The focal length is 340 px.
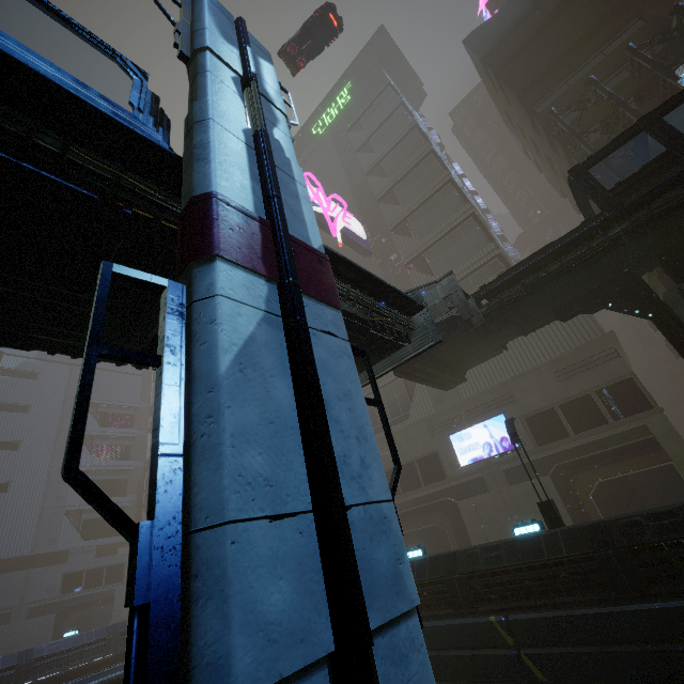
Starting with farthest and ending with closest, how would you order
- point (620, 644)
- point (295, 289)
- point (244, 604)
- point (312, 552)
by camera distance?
point (620, 644), point (295, 289), point (312, 552), point (244, 604)

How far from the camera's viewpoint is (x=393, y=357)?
433 inches

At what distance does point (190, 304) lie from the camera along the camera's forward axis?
132 inches

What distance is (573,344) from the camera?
26312 millimetres

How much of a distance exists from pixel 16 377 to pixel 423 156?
71.0 m

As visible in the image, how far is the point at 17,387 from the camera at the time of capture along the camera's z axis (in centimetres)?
5556

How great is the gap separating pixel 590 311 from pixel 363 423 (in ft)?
56.3

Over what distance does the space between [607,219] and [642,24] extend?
82.7ft

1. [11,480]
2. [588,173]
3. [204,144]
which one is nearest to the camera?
[204,144]

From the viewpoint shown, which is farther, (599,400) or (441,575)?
(599,400)

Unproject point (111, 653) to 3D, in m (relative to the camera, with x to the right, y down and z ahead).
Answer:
(-20.30, 27.46, 30.14)

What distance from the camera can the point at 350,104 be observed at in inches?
2218

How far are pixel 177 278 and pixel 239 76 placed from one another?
5.68 metres

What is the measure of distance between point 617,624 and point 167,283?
1552 cm

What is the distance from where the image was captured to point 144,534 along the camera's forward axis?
2.19 meters

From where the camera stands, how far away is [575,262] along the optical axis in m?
14.6

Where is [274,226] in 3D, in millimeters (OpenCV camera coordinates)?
(-922, -1576, 4648)

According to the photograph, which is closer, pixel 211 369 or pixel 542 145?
pixel 211 369

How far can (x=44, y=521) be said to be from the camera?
50.0m

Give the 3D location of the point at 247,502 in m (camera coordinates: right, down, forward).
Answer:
(-0.68, 1.16, 2.46)

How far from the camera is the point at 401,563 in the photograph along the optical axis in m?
3.24

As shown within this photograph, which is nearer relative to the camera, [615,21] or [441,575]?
[441,575]

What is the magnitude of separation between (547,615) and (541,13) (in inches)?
1726
